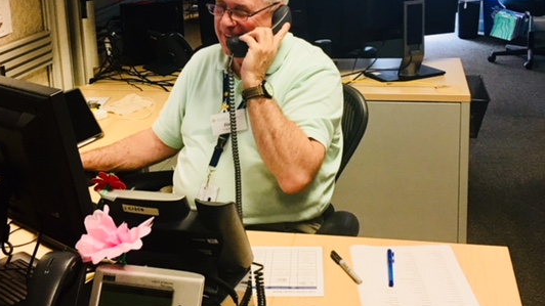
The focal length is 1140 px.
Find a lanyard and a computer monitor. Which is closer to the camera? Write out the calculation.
Lanyard: pixel (223, 107), depth ~ 274.4 cm
Computer monitor: pixel (7, 181), depth ~ 204.1 cm
Comparison: 204.1 < 274.4
Answer: computer monitor
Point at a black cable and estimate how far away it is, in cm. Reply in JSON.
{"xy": [234, 139], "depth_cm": 267.2}
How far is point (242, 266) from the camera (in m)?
1.960
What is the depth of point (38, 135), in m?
1.928
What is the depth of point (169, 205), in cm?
189.5
